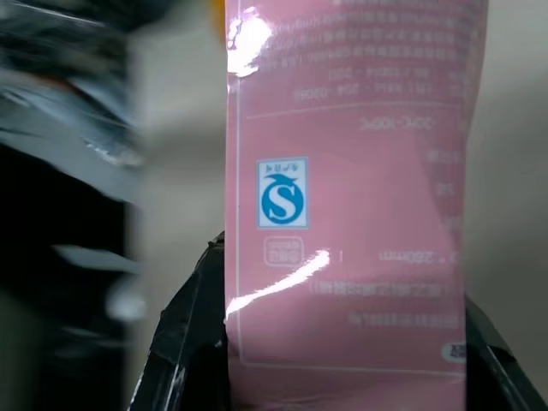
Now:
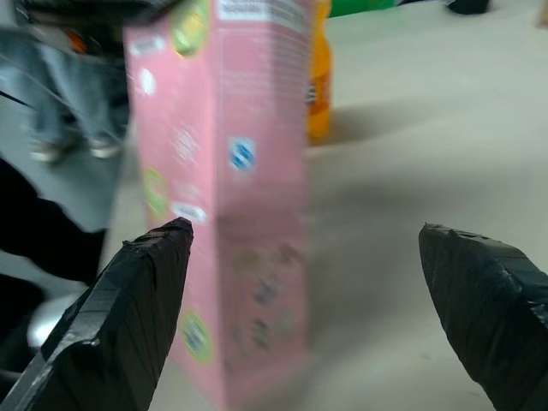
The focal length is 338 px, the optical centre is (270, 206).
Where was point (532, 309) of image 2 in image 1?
on the gripper
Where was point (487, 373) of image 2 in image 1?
on the gripper
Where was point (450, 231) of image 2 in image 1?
on the gripper
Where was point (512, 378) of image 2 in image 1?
on the gripper
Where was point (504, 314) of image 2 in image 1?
on the gripper
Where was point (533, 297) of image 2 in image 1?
on the gripper
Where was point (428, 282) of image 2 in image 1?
on the gripper
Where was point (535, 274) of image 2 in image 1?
on the gripper
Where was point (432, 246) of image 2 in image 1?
on the gripper
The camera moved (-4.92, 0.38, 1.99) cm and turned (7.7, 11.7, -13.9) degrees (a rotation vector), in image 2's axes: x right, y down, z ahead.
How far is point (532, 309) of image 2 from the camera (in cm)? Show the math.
Same point in image 1: it moves with the camera, so can't triangulate
Depth: about 5.9 cm
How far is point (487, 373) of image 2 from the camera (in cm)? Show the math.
Same point in image 1: it moves with the camera, so can't triangulate
Depth: about 7.0 cm
